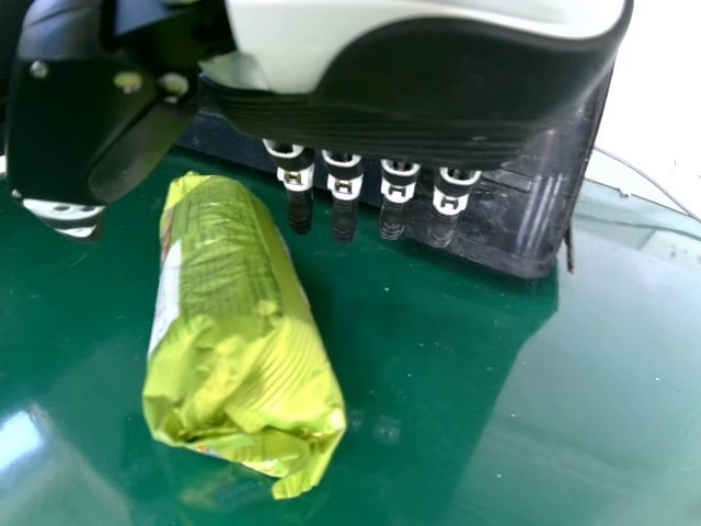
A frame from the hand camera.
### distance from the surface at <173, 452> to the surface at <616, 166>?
Approximately 553 millimeters.

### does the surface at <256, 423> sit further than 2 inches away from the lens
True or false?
true

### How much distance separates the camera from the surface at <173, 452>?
105 millimeters, roughly.

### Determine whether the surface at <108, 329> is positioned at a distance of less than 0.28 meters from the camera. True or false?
true

